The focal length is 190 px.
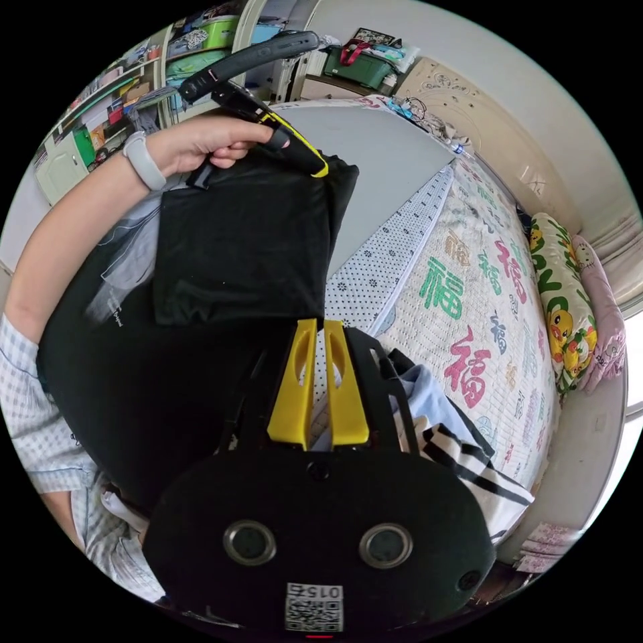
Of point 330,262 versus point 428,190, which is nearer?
point 330,262

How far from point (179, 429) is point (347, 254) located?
294mm

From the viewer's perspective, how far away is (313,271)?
0.697ft

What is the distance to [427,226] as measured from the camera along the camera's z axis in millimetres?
313

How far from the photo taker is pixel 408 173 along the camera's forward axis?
35.9 cm

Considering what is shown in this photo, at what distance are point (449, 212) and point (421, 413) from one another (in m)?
0.481

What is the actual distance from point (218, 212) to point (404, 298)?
282 millimetres

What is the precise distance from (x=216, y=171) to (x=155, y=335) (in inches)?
10.37

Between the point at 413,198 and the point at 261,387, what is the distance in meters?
0.448

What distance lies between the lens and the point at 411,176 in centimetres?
35.8

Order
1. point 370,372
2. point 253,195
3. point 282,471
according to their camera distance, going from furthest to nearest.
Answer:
point 253,195, point 370,372, point 282,471

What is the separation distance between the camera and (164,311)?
166 millimetres

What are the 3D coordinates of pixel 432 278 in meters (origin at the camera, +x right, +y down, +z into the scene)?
(0.187, -0.077, 0.283)

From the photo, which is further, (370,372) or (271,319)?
(271,319)

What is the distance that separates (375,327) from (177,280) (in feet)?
0.789

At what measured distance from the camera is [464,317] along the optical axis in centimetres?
28.5

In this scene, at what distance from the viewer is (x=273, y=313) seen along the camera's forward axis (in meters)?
0.196

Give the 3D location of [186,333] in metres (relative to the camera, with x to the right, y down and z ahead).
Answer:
(-0.148, 0.011, 0.174)

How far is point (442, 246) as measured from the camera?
1.046 ft

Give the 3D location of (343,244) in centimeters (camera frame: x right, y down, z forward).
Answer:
(2.8, -10.7, 24.0)

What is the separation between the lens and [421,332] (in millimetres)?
250

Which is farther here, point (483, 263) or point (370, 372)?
point (483, 263)

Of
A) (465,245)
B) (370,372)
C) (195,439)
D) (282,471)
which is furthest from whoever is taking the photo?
(465,245)
